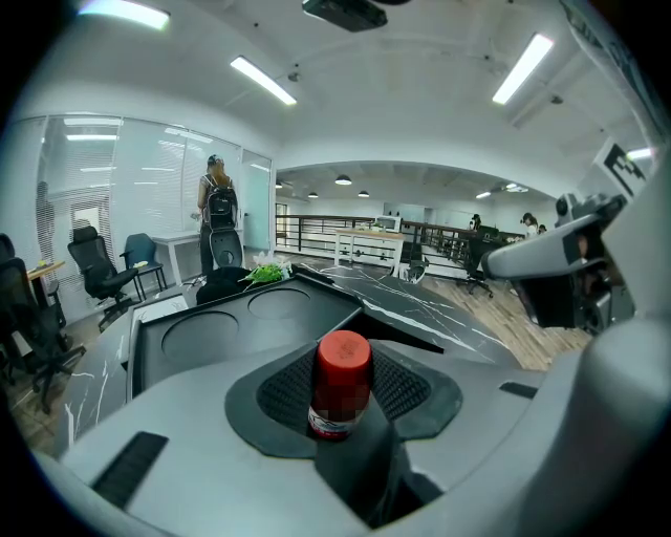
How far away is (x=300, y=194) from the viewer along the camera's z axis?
196.91 inches

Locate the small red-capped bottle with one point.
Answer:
(342,380)

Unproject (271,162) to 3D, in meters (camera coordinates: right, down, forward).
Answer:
(-1.612, -2.503, 3.225)

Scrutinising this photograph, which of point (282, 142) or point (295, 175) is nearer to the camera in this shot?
point (282, 142)

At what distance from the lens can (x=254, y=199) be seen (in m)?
3.552

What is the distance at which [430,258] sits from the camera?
3.335 meters

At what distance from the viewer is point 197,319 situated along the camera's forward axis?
142 mm

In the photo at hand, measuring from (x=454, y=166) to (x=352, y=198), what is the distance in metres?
3.120

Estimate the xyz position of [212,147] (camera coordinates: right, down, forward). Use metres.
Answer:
(-2.140, -2.024, 1.872)

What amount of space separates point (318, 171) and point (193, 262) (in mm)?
3993

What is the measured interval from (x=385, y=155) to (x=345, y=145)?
2.809 ft

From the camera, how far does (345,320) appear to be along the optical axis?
177mm

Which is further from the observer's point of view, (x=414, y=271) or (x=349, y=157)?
(x=349, y=157)

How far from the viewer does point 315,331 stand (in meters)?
0.157

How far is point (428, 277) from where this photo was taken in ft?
9.222

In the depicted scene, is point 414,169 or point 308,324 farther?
point 414,169

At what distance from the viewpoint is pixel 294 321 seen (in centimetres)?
17.3

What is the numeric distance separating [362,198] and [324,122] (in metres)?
2.480
